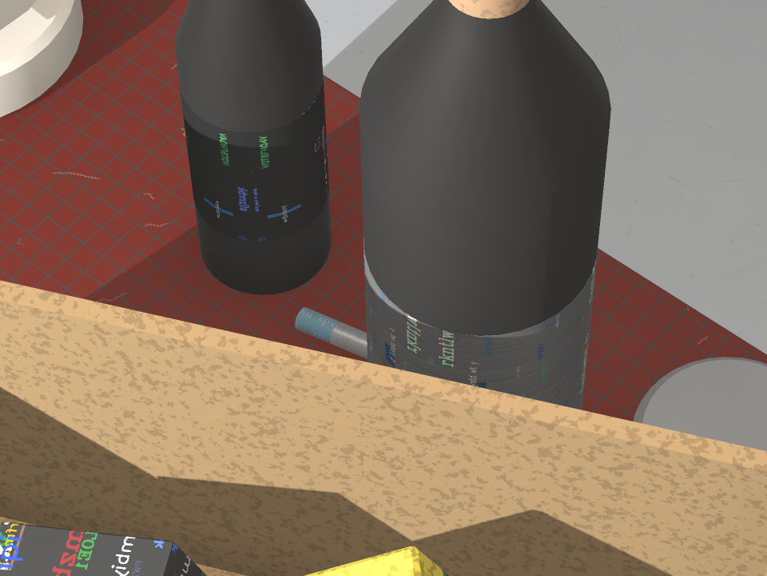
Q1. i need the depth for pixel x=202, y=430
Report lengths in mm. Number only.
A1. 919

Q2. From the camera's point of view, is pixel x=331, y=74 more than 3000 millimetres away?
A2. no

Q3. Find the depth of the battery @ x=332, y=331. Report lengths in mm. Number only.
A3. 1067

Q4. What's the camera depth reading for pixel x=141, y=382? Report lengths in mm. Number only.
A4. 903

